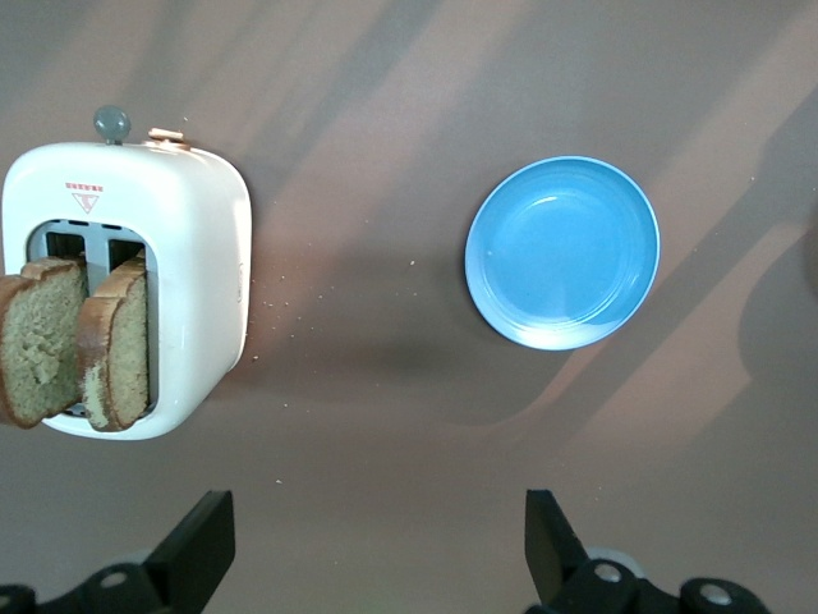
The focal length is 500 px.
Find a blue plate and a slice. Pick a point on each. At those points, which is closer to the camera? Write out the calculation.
Blue plate: at (564, 237), depth ~ 51.5 cm
Slice: at (41, 299), depth ~ 31.9 cm
Comparison: 31.9 < 51.5
Closer: slice
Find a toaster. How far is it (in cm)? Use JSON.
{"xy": [109, 201], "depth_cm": 33.2}
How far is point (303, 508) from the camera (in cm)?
59.7
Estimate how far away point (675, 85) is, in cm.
48.3
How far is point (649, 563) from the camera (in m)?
0.65
